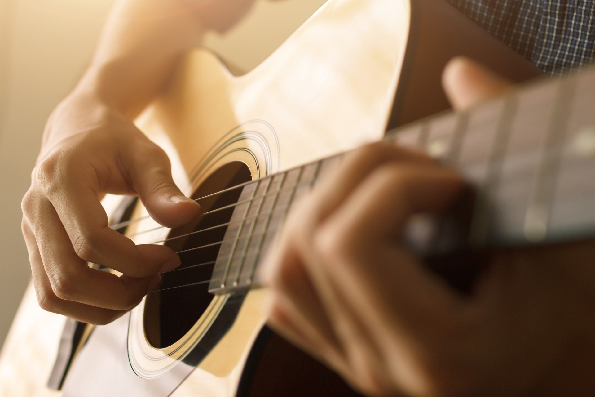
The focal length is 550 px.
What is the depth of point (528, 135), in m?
0.167
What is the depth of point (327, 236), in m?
0.167
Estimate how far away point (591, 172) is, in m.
0.152
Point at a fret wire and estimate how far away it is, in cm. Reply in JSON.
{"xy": [548, 167], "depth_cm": 16.0}
